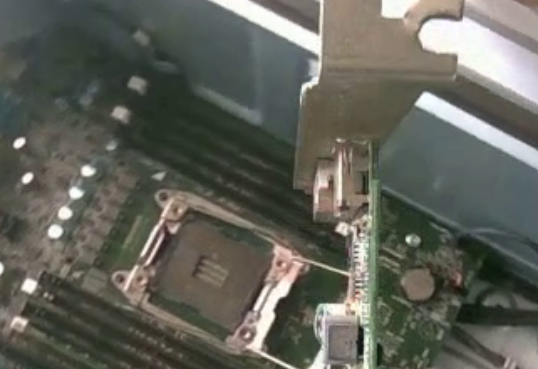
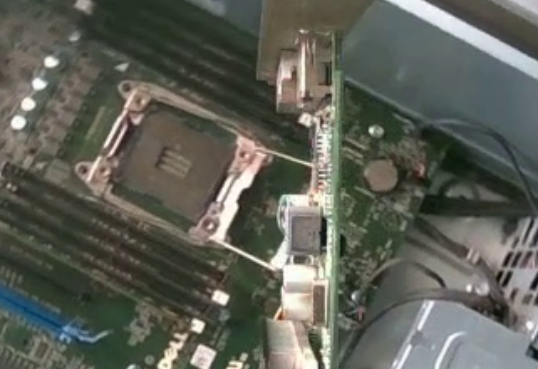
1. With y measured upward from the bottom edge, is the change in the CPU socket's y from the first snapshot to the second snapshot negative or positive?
positive
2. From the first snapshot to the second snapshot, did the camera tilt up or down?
down
